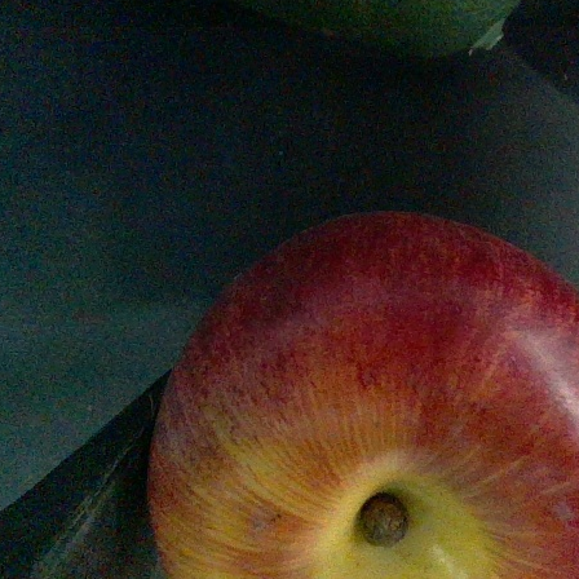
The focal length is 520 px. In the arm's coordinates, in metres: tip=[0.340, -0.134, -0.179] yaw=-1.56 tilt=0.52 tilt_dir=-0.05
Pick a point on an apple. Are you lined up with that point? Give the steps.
Apple: at (403, 397)
Where the gripper would land: (380, 390)
Error right in the picture: about -0.002 m
Error up in the picture: about 0.008 m
Picture right, in the arm's axes = (cos(yaw), sin(yaw)) = (cos(-1.56), sin(-1.56)) = (0.011, -1.000)
Picture up, in the arm's axes = (-sin(yaw), cos(yaw)) = (1.000, 0.011)
Move = error right * picture right + error up * picture up = -0.002 * (0.011, -1.000) + 0.008 * (1.000, 0.011) = (0.008, 0.002) m
New position = tip + move = (0.340, -0.134) + (0.008, 0.002) = (0.348, -0.132) m
Length of the move = sqrt(0.008^2 + 0.002^2) = 0.008 m
Lined up (within 0.02 m)? 0.008 < 0.02, so yes
